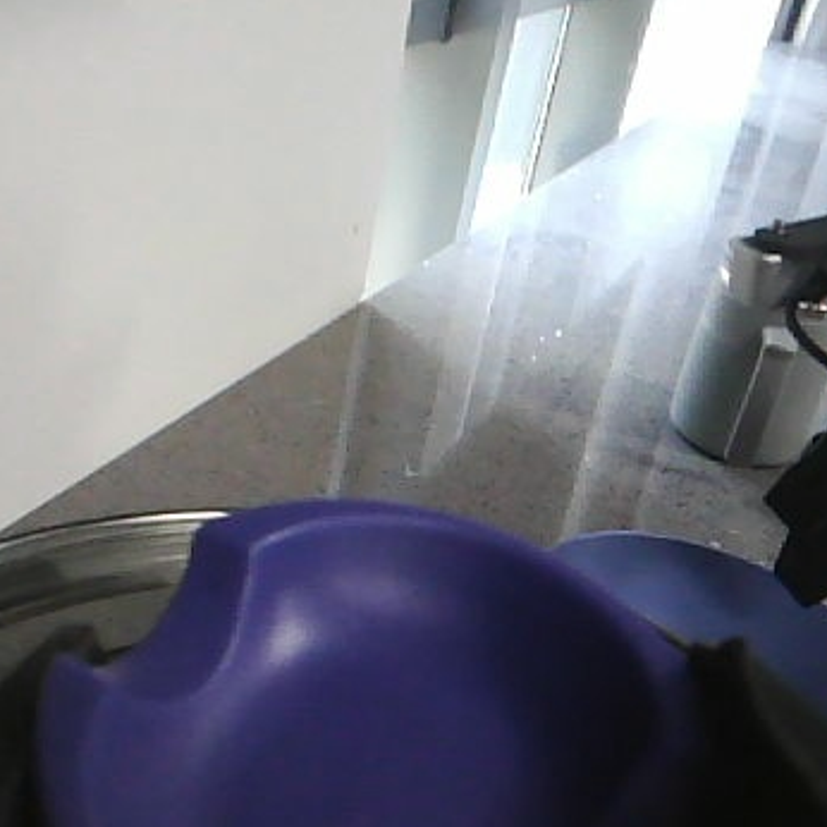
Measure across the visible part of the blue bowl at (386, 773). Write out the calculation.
Real size ≈ 5.2 cm
Opposite edges: (39, 754), (699, 754)
Apparent size = 699 − 39 = 660 px
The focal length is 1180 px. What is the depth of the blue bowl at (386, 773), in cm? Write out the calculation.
Depth = focal length × real size / apparent size = 1180 × 5.2 / 660 = 9.3 cm
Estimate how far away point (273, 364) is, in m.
0.729
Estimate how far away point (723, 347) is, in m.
0.713
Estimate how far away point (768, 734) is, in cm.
8.8
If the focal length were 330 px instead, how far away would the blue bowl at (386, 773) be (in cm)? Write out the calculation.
Depth = focal length × real size / apparent size = 330 × 5.2 / 660 = 2.6 cm
